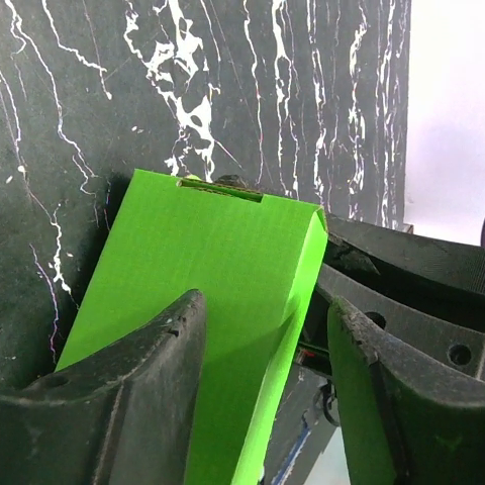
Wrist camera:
forward reach from the fingertips to the paper box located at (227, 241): 2.0 centimetres.
the paper box lateral side vs the fingertips: Left.
